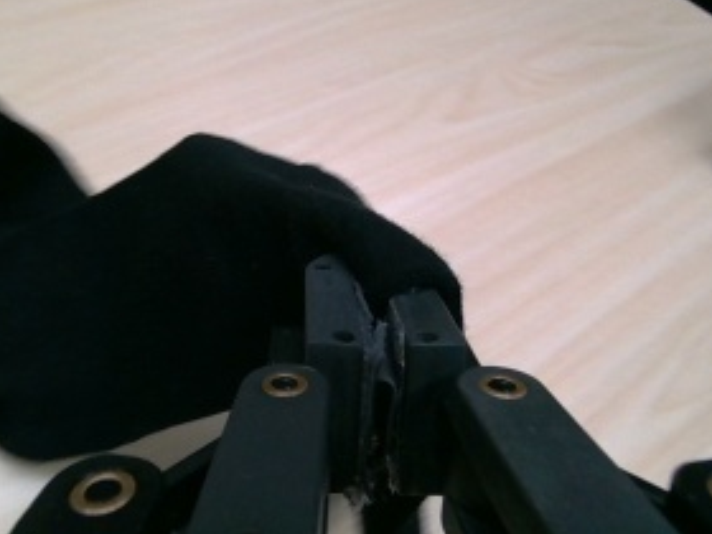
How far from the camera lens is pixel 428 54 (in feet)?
1.163

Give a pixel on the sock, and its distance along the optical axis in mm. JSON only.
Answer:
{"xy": [156, 311], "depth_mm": 176}

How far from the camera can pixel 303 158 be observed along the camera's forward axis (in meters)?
0.278

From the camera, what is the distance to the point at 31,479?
170mm

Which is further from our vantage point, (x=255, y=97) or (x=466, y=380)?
(x=255, y=97)

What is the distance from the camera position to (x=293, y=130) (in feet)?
0.946

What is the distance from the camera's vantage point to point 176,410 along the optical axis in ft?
0.590

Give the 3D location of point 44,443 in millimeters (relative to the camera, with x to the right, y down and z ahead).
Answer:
(-103, 58, 173)

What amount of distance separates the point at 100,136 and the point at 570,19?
1.140 feet

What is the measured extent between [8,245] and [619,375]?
254 mm

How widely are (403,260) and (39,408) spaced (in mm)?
144

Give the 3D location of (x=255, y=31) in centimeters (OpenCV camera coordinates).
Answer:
(-6.1, -14.2, 33.1)

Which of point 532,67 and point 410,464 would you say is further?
point 532,67

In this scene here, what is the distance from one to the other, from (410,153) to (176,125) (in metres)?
0.122

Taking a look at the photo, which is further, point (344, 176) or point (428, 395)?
point (344, 176)

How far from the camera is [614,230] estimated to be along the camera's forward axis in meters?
0.299

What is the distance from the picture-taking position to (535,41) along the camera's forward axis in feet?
1.281

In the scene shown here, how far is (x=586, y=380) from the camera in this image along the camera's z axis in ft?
0.789
